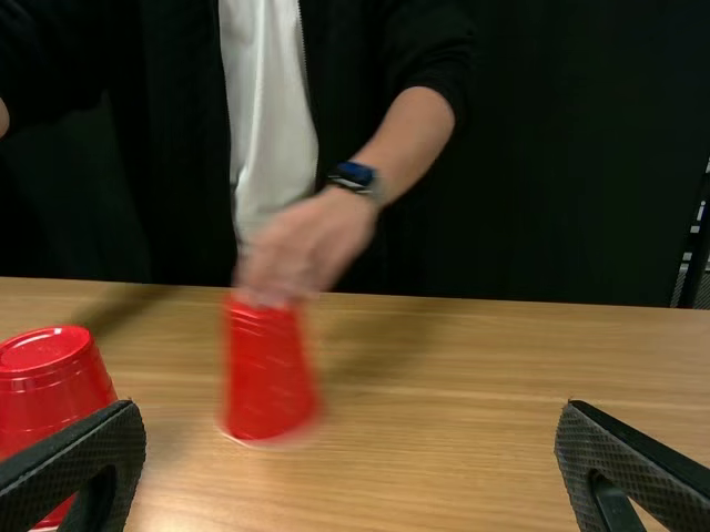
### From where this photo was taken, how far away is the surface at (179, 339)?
That's 52.2cm.

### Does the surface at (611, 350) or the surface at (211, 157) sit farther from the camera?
The surface at (211, 157) is deeper.

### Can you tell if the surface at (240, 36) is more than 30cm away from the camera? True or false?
True.

